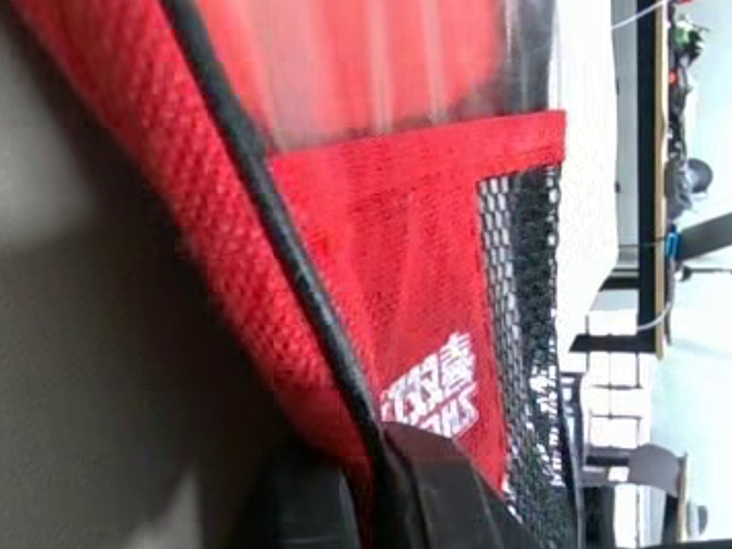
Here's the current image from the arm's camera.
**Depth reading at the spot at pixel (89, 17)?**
The spot at pixel (89, 17) sits about 6.7 centimeters away.

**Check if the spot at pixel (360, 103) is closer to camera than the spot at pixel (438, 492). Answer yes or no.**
no

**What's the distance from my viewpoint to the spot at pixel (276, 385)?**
Roughly 7.9 centimeters from the viewpoint.

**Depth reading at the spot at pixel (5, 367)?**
Its depth is about 7.7 centimeters.

